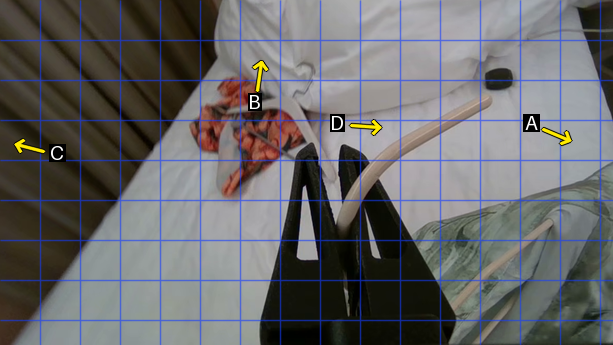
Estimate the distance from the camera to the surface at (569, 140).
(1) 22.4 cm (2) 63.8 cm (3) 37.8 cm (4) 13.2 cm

2

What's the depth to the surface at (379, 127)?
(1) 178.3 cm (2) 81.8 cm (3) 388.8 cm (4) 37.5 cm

2

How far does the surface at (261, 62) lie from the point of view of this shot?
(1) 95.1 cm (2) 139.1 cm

1

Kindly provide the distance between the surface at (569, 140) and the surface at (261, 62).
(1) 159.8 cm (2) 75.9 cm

2

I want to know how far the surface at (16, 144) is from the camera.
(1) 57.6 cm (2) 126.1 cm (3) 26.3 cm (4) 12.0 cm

2

